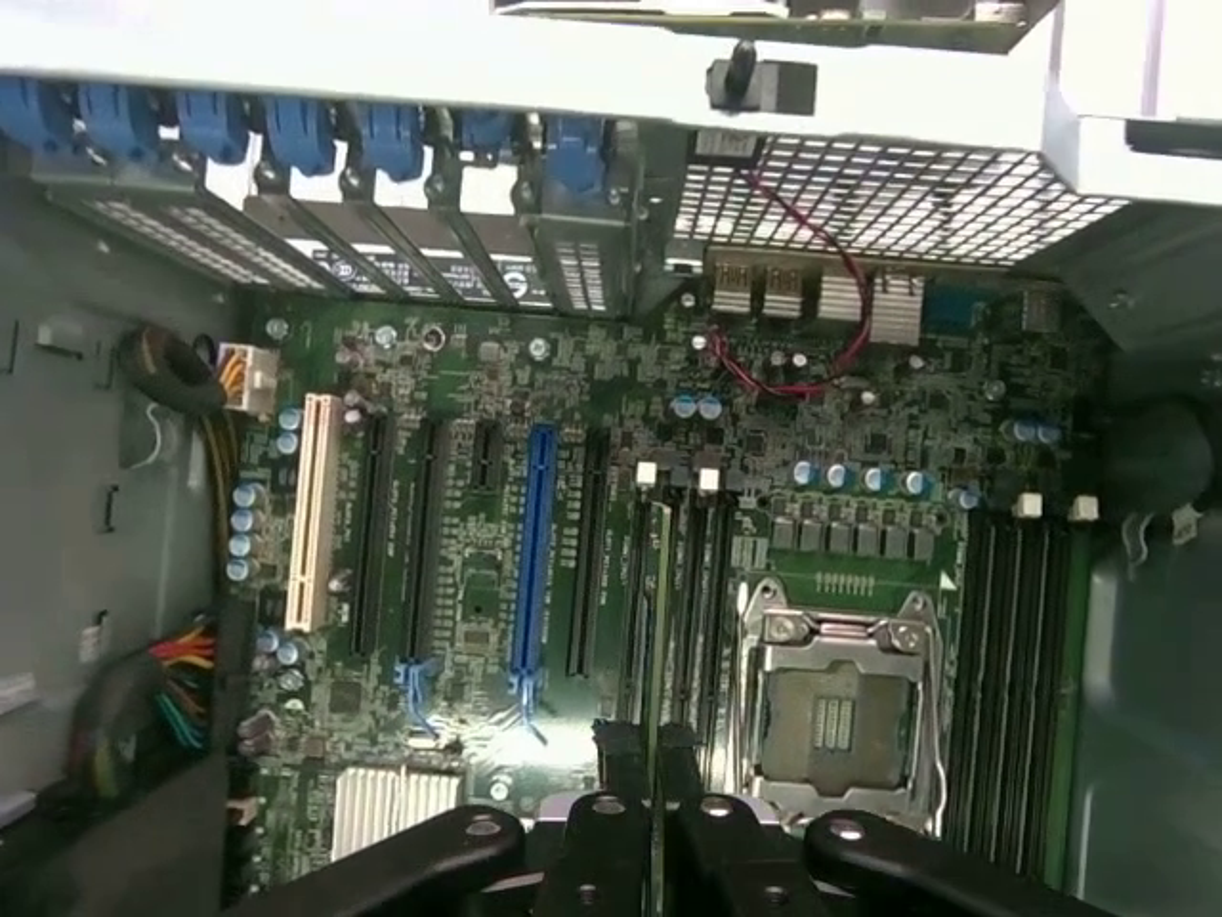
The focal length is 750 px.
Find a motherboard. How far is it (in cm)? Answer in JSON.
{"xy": [524, 530], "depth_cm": 27.2}
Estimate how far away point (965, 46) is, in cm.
22.4
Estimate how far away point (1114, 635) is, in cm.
27.0
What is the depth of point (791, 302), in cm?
26.6
